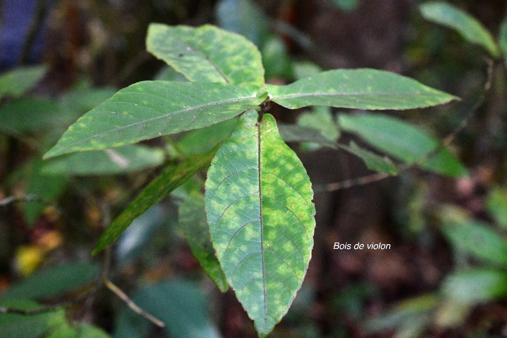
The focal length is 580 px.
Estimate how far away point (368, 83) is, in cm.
30.3
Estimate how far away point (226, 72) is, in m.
0.319
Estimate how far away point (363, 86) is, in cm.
30.0
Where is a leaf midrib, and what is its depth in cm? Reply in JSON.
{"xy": [261, 223], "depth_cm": 25.2}
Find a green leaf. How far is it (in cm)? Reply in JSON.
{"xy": [154, 113], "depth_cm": 25.7}
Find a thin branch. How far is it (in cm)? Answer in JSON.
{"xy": [421, 159], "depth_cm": 44.7}
